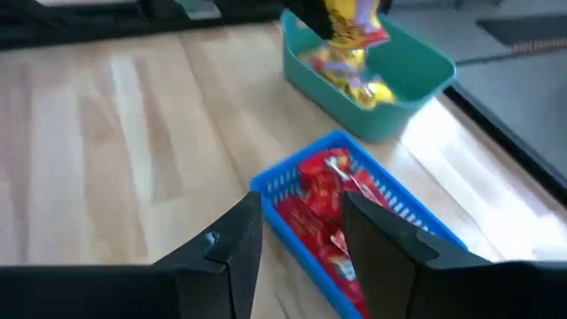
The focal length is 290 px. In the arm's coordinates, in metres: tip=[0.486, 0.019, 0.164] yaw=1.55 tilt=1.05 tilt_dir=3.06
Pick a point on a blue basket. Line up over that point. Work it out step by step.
Blue basket: at (276, 182)
Going straight down, the gripper lands at: (275, 306)
Offset right in the image ~ -0.004 m
Offset up in the image ~ 0.091 m
Image right, in the arm's axes = (cos(yaw), sin(yaw)) = (cos(1.55), sin(1.55)) = (0.021, 1.000)
Image up, in the arm's axes = (-sin(yaw), cos(yaw)) = (-1.000, 0.021)
Move = offset right * image right + offset up * image up = -0.004 * (0.021, 1.000) + 0.091 * (-1.000, 0.021) = (-0.091, -0.002) m
Target = tip + move = (0.486, 0.019) + (-0.091, -0.002) = (0.395, 0.017) m
Length of the move = sqrt((-0.091)**2 + (-0.002)**2) = 0.091 m
Lined up before the move (within 0.02 m)? 0.091 >= 0.02, so no
